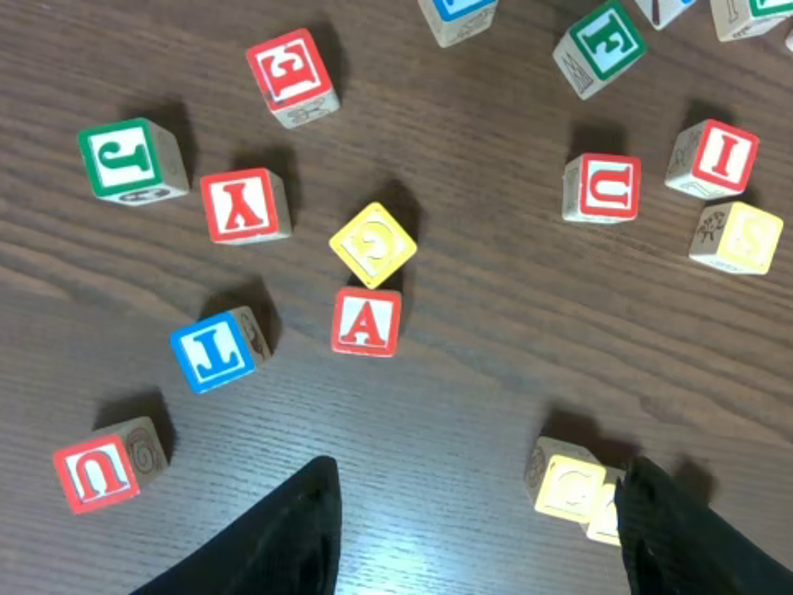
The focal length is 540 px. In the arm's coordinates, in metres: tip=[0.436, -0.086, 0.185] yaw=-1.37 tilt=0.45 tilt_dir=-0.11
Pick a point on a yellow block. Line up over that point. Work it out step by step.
Yellow block: at (754, 225)
Going straight down, the gripper lands at: (421, 349)
Error right in the picture ≈ 0.166 m
Error up in the picture ≈ 0.065 m
Picture right, in the arm's axes = (cos(yaw), sin(yaw)) = (cos(-1.37), sin(-1.37)) = (0.199, -0.980)
Picture up, in the arm's axes = (-sin(yaw), cos(yaw)) = (0.980, 0.199)
Move = error right × picture right + error up × picture up = 0.166 × (0.199, -0.980) + 0.065 × (0.980, 0.199) = (0.097, -0.150) m
New position = tip + move = (0.436, -0.086) + (0.097, -0.150) = (0.533, -0.236) m
Distance to move = √(0.097² + (-0.150)²) = 0.179 m
Lined up before the move (within 0.02 m)? 0.179 ≥ 0.02, so no
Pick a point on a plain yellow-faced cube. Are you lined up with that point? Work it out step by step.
Plain yellow-faced cube: at (370, 245)
Going straight down, the gripper lands at: (421, 349)
Error right in the picture ≈ -0.024 m
Error up in the picture ≈ 0.052 m
Picture right, in the arm's axes = (cos(yaw), sin(yaw)) = (cos(-1.37), sin(-1.37)) = (0.199, -0.980)
Picture up, in the arm's axes = (-sin(yaw), cos(yaw)) = (0.980, 0.199)
Move = error right × picture right + error up × picture up = -0.024 × (0.199, -0.980) + 0.052 × (0.980, 0.199) = (0.046, 0.034) m
New position = tip + move = (0.436, -0.086) + (0.046, 0.034) = (0.482, -0.052) m
Distance to move = √(0.046² + 0.034²) = 0.057 m
Lined up (within 0.02 m)? 0.057 ≥ 0.02, so no
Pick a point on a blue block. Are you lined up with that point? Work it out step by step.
Blue block: at (210, 347)
Going straight down, the gripper lands at: (421, 349)
Error right in the picture ≈ -0.096 m
Error up in the picture ≈ 0.005 m
Picture right, in the arm's axes = (cos(yaw), sin(yaw)) = (cos(-1.37), sin(-1.37)) = (0.199, -0.980)
Picture up, in the arm's axes = (-sin(yaw), cos(yaw)) = (0.980, 0.199)
Move = error right × picture right + error up × picture up = -0.096 × (0.199, -0.980) + 0.005 × (0.980, 0.199) = (-0.014, 0.095) m
New position = tip + move = (0.436, -0.086) + (-0.014, 0.095) = (0.422, 0.009) m
Distance to move = √((-0.014)² + 0.095²) = 0.096 m
Lined up (within 0.02 m)? 0.096 ≥ 0.02, so no
